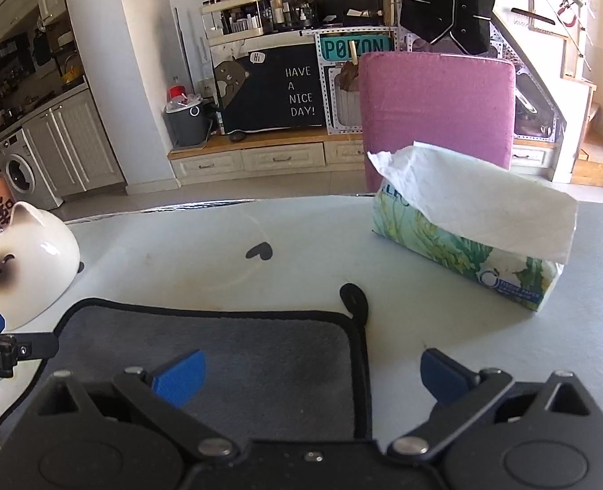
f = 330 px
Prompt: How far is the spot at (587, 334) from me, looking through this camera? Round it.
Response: 0.19 m

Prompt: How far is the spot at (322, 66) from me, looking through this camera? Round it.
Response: 1.47 m

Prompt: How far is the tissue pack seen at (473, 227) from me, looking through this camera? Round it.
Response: 0.21 m

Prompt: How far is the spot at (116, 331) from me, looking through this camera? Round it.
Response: 0.25 m

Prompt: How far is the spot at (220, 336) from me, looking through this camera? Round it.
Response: 0.24 m

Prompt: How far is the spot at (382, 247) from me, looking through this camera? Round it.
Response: 0.30 m

